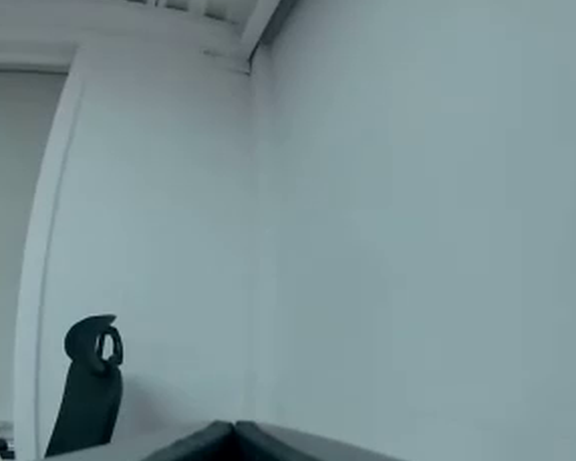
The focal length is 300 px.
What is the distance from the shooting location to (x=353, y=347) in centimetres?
74.7

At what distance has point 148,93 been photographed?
1.566 m

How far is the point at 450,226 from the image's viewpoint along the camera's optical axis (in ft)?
1.976

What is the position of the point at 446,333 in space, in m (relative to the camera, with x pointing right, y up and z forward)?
(0.312, -0.189, 0.552)

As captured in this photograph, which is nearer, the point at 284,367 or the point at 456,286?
the point at 456,286

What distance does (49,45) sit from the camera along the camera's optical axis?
134.6cm

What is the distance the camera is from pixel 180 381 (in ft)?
3.889

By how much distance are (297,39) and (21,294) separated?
1.718m

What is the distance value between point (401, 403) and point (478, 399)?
0.173 m

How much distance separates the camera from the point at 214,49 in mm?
1885

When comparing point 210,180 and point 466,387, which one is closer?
point 466,387

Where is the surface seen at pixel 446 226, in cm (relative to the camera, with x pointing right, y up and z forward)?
(32.3, 1.4, 60.9)

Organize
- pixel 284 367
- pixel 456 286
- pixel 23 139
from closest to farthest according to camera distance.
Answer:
pixel 456 286
pixel 284 367
pixel 23 139

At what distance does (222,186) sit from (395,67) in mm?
1035

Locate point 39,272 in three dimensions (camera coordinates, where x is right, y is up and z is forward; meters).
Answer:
(-1.064, -0.155, 1.043)

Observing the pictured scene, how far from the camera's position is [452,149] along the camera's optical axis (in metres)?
0.628

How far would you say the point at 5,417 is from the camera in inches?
32.73

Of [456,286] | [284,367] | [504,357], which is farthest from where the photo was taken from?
[284,367]

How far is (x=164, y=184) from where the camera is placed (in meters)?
1.445

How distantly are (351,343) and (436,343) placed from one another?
0.245m

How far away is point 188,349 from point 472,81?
4.455ft

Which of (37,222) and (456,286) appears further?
(37,222)

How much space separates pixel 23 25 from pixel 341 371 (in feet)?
7.898
